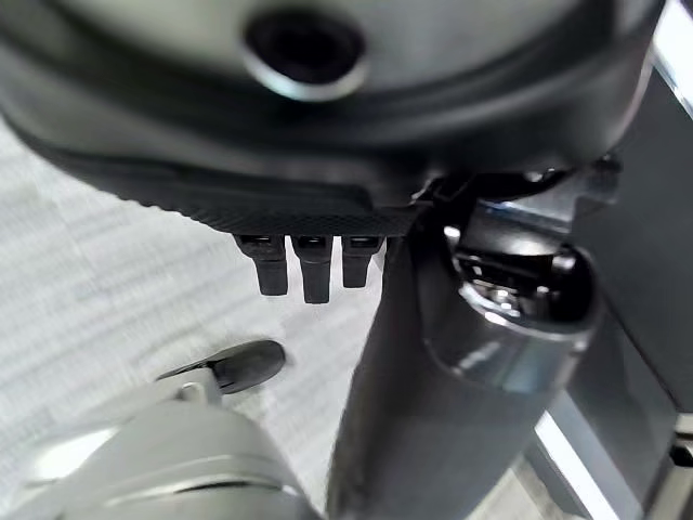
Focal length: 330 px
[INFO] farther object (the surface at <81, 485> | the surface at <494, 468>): The surface at <81, 485>
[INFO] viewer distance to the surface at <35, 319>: 19 inches
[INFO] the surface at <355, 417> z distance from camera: 3 inches
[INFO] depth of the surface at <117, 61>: 2 inches
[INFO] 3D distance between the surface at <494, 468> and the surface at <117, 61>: 4 inches
